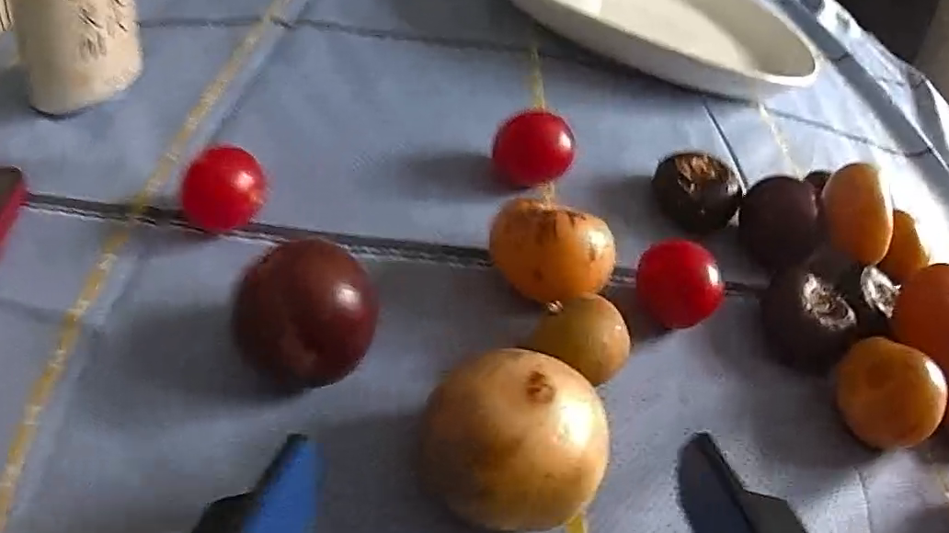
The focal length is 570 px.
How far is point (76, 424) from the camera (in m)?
0.123
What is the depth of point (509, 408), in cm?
11.8
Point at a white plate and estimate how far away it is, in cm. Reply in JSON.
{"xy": [633, 5], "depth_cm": 39.3}
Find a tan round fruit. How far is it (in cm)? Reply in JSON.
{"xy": [515, 433], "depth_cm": 11.5}
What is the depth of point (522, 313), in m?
0.180
